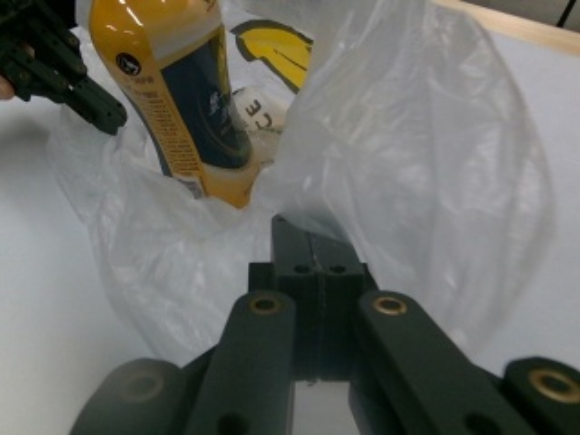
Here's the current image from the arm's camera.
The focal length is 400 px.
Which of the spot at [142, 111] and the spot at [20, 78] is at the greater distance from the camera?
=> the spot at [20, 78]
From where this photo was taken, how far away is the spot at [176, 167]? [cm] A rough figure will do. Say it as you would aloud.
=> twenty-one centimetres
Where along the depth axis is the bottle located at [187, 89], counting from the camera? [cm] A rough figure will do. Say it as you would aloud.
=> eighteen centimetres
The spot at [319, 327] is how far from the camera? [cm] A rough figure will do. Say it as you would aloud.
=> eight centimetres
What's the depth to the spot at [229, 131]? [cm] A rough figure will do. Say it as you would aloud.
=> twenty-one centimetres
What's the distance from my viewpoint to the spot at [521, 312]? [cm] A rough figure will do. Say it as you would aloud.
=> nineteen centimetres
